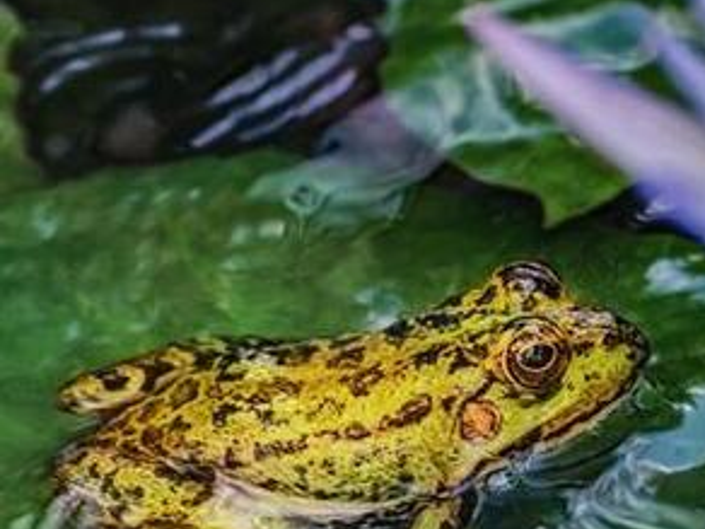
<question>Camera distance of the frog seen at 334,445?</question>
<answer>About 45.2 cm from the camera.</answer>
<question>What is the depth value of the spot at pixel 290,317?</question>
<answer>Around 46.4 cm.</answer>
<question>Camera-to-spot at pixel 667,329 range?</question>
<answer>Close to 45.6 cm.</answer>
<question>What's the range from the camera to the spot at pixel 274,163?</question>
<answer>The spot at pixel 274,163 sits about 49.3 cm away.</answer>
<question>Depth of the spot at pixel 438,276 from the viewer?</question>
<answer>That's 47.1 cm.</answer>
